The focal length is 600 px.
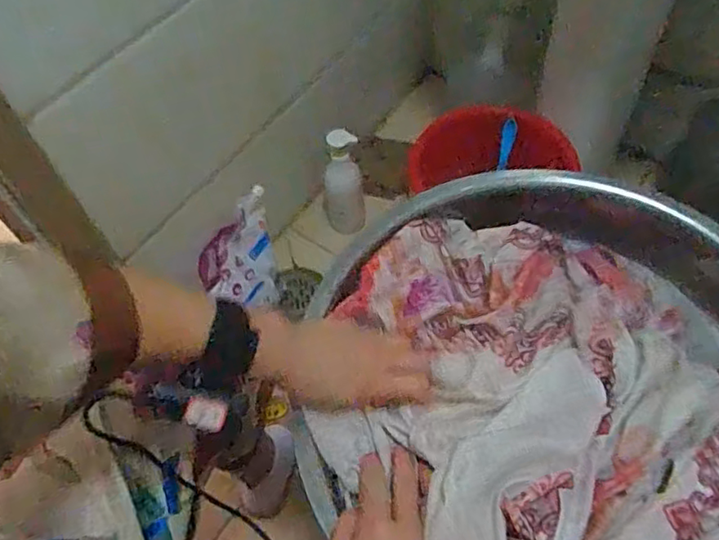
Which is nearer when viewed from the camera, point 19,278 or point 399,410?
point 19,278

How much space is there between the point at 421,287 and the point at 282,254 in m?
0.795

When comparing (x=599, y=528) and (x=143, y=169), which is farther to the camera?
(x=143, y=169)

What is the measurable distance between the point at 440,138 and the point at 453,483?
36.20 inches

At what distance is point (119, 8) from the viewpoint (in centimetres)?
78.4

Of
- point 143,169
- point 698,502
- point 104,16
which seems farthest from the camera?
point 143,169

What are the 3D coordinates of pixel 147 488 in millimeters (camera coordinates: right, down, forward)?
(-200, 207, 574)

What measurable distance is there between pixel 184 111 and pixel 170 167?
0.314 feet

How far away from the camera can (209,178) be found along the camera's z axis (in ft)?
3.490

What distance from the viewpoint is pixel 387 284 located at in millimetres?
558

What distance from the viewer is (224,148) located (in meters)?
1.058

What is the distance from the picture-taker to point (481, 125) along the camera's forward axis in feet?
3.924

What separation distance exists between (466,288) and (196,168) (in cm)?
64.1

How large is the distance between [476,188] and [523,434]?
29.3 centimetres

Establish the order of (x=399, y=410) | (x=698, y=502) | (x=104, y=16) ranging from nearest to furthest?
(x=698, y=502) → (x=399, y=410) → (x=104, y=16)

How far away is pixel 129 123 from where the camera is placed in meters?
0.951

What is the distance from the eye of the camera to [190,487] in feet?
1.981

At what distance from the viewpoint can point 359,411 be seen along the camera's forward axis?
1.655ft

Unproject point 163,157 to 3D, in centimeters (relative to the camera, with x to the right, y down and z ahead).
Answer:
(-32.6, -18.7, 101.1)

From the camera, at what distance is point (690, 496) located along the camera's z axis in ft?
1.350

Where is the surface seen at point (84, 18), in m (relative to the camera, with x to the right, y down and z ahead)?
(-0.337, -0.308, 0.746)

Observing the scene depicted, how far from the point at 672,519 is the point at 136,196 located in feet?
2.894

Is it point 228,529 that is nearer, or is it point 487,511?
point 487,511
